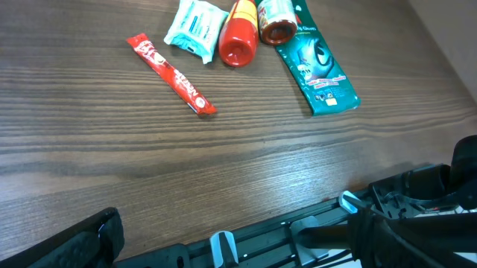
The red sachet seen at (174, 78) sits 274 millimeters from the gripper's fingertips.
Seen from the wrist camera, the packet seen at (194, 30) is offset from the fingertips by 65 millimeters left.
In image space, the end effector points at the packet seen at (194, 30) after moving up.
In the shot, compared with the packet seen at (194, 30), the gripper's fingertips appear lower.
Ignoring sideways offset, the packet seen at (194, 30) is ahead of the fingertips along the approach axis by 315 millimeters.
